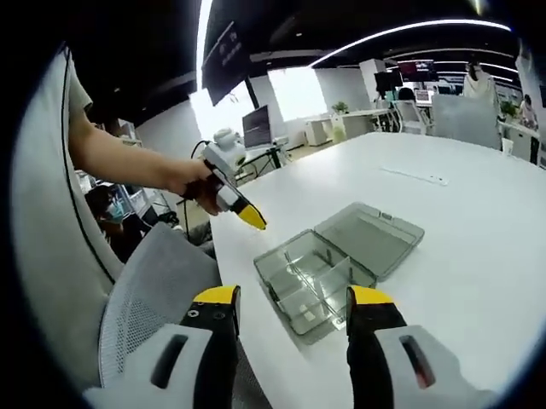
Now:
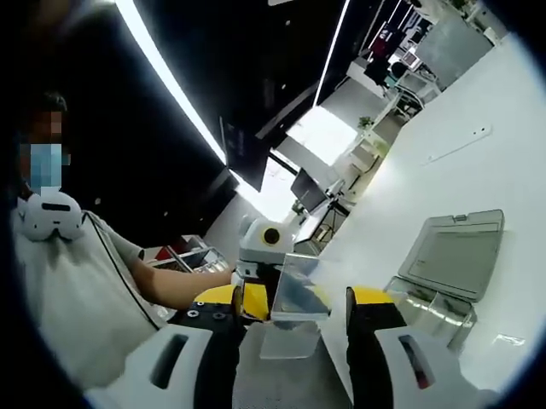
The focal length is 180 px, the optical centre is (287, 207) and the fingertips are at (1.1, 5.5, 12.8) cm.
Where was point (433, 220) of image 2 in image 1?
[361, 205]
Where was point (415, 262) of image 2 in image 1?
[331, 229]
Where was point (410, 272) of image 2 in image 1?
[324, 233]
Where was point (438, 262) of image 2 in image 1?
[351, 238]
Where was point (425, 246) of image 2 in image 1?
[344, 221]
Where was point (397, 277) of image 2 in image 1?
[312, 231]
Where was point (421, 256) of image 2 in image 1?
[339, 226]
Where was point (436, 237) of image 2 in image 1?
[356, 220]
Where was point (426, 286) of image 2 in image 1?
[339, 248]
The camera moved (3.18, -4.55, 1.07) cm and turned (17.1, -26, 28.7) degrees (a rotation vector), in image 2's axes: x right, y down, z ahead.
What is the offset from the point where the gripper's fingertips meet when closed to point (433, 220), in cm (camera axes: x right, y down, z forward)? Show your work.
Same point in image 1: (361, 205)
Lens distortion: too large to triangulate
Depth ≈ 23.4 cm
Right of the camera ≈ 25.2 cm
Down from the camera ≈ 2.2 cm
Offset = (right, down, depth) - fingertips = (25.2, 2.2, 23.4) - (1.1, 5.5, 12.8) = (24.1, -3.3, 10.6) cm
Would closing now pinch that exact spot? no
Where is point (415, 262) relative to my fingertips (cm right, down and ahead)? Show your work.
Same point in image 1: (331, 229)
Lens distortion: too large to triangulate
Depth ≈ 22.7 cm
Right of the camera ≈ 20.8 cm
Down from the camera ≈ 9.0 cm
Offset = (right, down, depth) - fingertips = (20.8, 9.0, 22.7) - (1.1, 5.5, 12.8) = (19.7, 3.5, 9.9) cm
Would closing now pinch that exact spot? no
